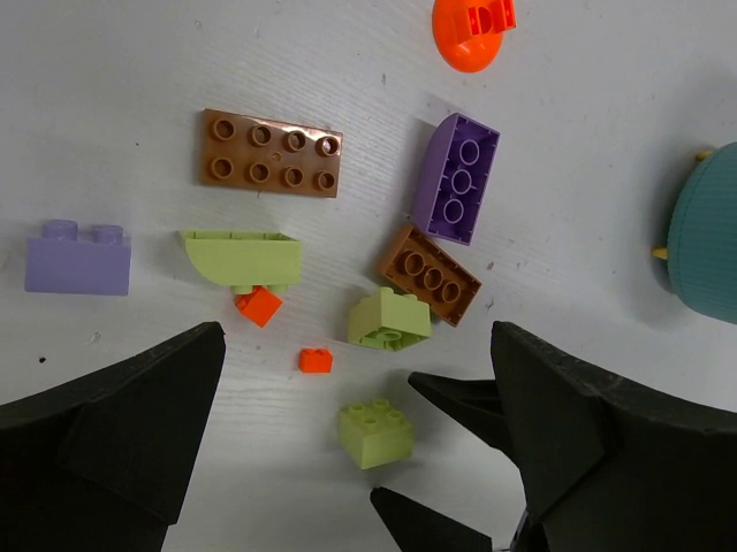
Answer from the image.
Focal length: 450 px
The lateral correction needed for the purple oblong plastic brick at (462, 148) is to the right.
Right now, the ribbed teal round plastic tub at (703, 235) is 298mm from the gripper tips.
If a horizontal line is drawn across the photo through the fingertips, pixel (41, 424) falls below it.
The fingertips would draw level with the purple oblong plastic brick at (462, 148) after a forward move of 128mm.
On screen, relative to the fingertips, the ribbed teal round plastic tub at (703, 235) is higher.
